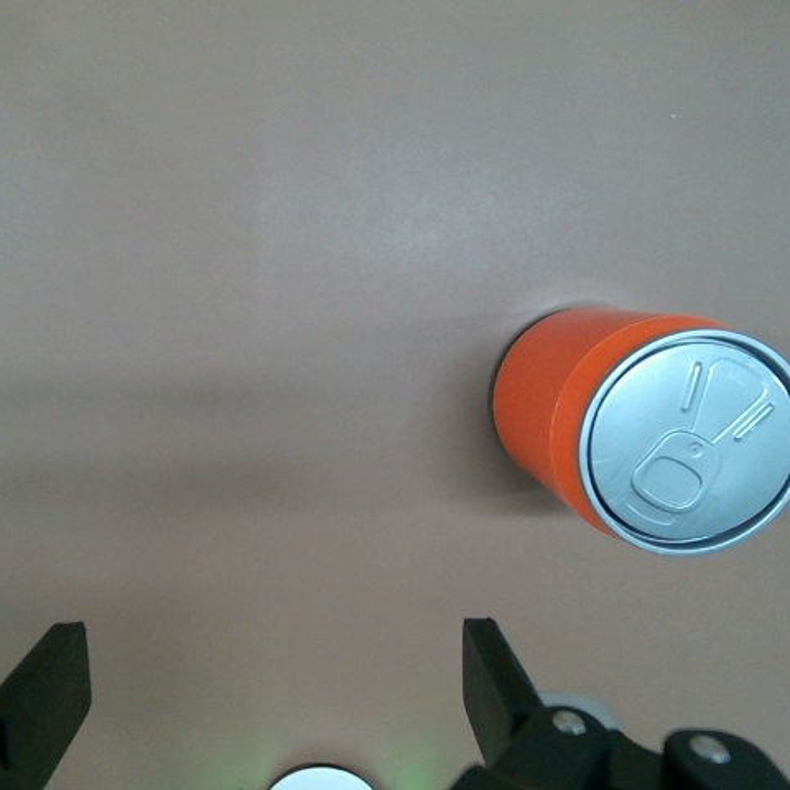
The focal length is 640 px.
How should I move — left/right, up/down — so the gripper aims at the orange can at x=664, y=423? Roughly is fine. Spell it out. Two hundred fifty-four millimetres right, then nine millimetres up
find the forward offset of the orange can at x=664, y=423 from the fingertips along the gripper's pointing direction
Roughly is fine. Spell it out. Two hundred seventy-seven millimetres
